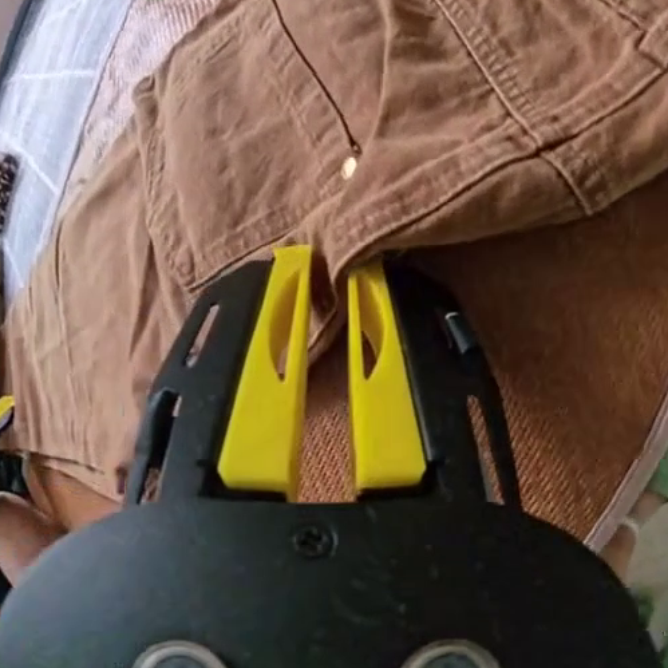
<question>Along the viewing direction, how far away is pixel [489, 264] in centimeters? Number only.</question>
<answer>16.1</answer>
<question>Which sits closer to the camera, pixel [653, 435] or pixel [42, 93], in this frame?</question>
<answer>pixel [653, 435]</answer>
<question>How far apart, point to point, are pixel [42, 93] and pixel [574, 390] in centimeters? Number only.</question>
<answer>109.7</answer>
<question>Pixel [574, 390] is how far from the camera in centimeters? Number only.</question>
<answer>14.7</answer>
<question>what depth is pixel [51, 52] at
(Unit: centimeters) Number only.</question>
<answer>61.3</answer>
<question>How far off is pixel [609, 540] from whoever took this picture in centimeters? Number only.</question>
<answer>15.3</answer>
<question>Checking: how far is pixel [532, 272] from my camera right now in centimeters? Number only.</question>
<answer>15.2</answer>
